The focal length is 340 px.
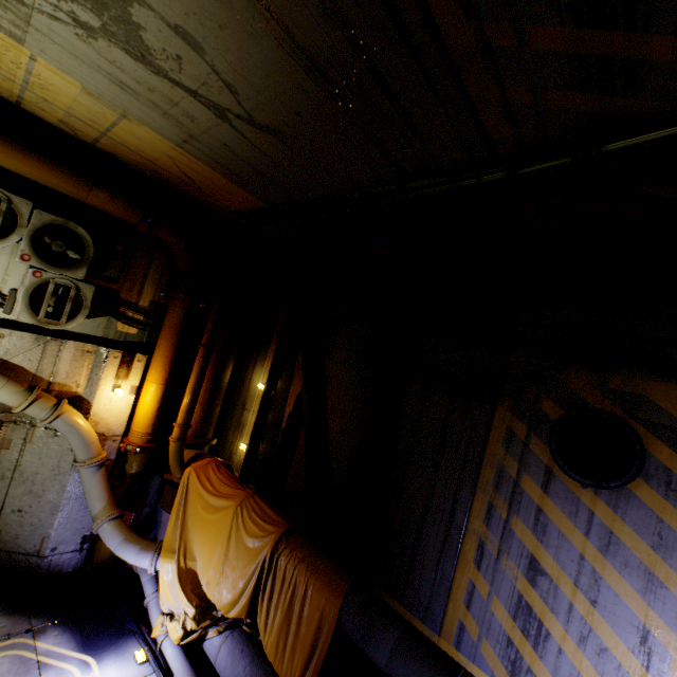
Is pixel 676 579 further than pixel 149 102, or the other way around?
pixel 149 102

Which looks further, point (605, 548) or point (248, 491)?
point (248, 491)

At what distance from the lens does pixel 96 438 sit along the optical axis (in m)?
5.82

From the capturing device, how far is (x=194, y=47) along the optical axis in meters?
2.87

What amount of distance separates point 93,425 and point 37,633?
2.91 meters

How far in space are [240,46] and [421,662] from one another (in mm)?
5717

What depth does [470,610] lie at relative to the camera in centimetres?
408

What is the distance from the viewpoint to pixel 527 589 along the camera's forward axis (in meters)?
3.78

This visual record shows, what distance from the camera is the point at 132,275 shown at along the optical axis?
21.0 ft

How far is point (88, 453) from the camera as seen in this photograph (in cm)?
568

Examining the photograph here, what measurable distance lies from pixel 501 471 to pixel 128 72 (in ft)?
19.8

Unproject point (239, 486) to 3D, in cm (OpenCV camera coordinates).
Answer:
(-167, 249, 570)

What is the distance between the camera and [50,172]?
487 cm

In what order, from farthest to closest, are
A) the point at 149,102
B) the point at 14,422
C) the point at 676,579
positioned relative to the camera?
the point at 14,422, the point at 149,102, the point at 676,579

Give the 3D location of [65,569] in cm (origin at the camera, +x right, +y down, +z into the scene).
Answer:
(-486, 410, 601)

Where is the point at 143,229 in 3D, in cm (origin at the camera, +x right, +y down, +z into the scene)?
(-341, -191, 591)

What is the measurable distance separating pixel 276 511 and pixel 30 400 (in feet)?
13.3

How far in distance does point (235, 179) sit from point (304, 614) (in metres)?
5.97

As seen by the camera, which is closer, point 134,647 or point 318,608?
point 318,608

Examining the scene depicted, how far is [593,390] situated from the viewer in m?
3.80

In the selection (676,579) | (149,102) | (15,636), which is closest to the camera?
(676,579)

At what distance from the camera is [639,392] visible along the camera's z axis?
3.56 m

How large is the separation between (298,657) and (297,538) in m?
1.22
